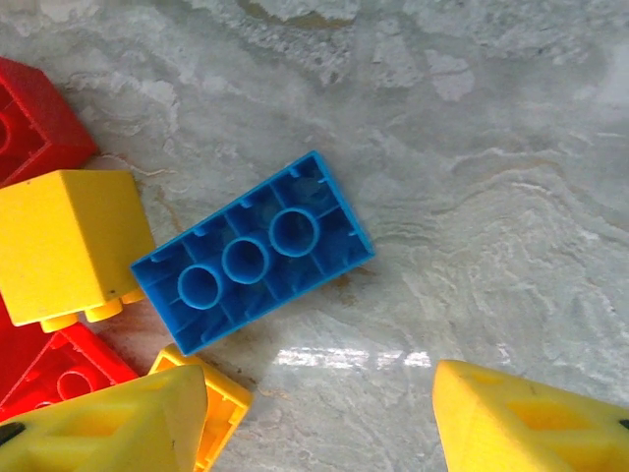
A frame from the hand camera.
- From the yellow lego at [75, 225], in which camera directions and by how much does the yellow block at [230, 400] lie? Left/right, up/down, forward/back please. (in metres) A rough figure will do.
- Right by 0.04 m, down by 0.05 m and forward by 0.01 m.
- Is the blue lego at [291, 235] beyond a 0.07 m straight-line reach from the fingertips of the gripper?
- No.
